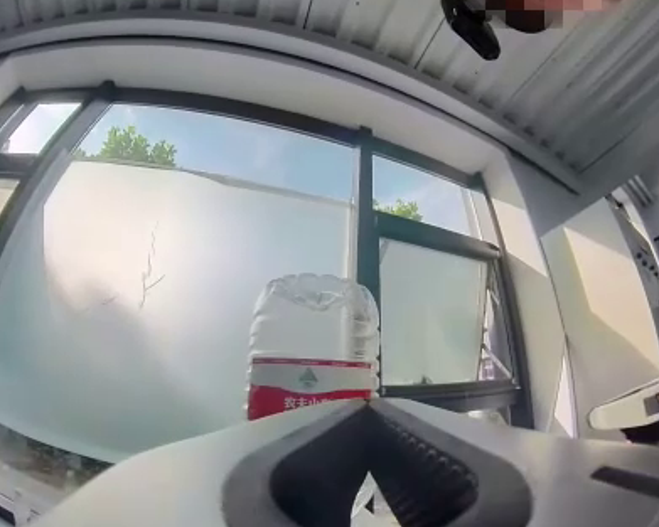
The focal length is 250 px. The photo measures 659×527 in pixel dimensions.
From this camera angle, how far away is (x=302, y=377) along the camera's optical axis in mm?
347

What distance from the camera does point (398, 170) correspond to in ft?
4.92

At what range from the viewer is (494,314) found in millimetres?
1255

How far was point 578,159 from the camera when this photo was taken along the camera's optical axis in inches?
62.40

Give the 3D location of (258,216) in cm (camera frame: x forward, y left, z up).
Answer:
(111.8, 31.4, 20.9)

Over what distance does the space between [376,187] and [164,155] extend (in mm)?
1113

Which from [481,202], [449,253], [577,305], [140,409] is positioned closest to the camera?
[140,409]

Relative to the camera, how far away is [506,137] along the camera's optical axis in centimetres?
143.4

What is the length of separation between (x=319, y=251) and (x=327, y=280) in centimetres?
68.9

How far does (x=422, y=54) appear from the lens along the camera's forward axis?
1257 millimetres

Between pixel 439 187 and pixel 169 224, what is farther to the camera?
pixel 439 187

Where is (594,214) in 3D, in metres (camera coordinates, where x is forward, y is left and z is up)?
(0.794, -1.192, 0.248)

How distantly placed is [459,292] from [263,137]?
4.449ft

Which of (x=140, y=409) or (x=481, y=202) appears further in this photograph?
(x=481, y=202)

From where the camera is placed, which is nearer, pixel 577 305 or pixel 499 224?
pixel 577 305

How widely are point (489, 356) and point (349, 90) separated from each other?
1680mm

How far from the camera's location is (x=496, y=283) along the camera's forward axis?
128.5 cm

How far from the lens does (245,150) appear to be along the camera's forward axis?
49.63 inches

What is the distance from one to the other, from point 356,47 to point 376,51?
0.15m

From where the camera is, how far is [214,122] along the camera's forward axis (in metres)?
1.31

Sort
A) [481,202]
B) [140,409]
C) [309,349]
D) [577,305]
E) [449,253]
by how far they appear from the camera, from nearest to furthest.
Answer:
[309,349] < [140,409] < [577,305] < [449,253] < [481,202]

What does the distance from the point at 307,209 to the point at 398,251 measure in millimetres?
483

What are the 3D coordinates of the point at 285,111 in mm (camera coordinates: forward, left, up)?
(1418, 278, 907)
